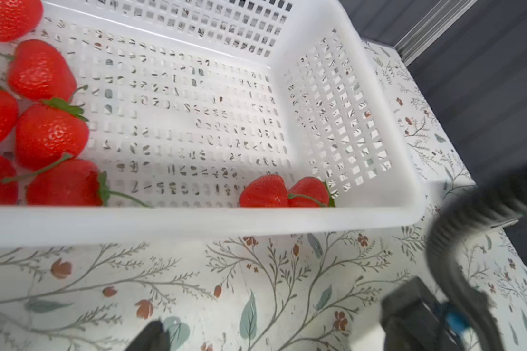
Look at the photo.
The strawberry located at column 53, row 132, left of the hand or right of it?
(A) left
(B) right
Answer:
A
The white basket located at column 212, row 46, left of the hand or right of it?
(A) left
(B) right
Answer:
A
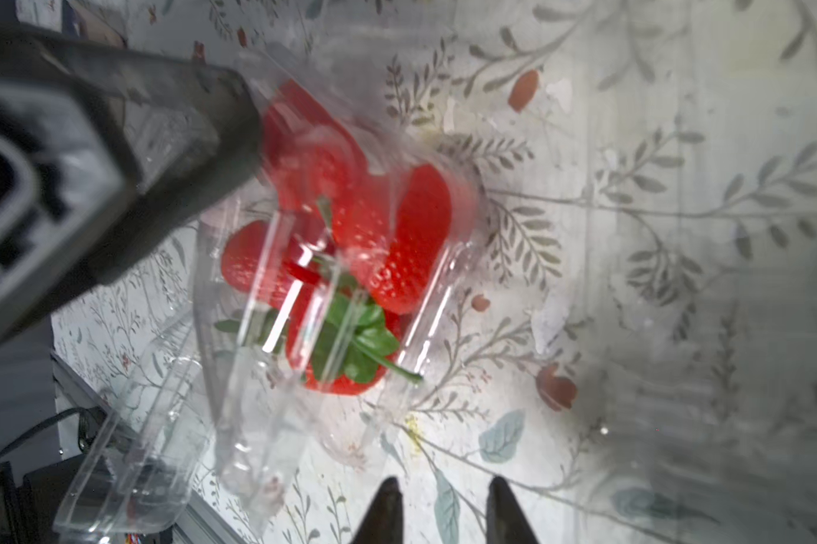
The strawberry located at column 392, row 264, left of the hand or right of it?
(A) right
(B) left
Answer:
B
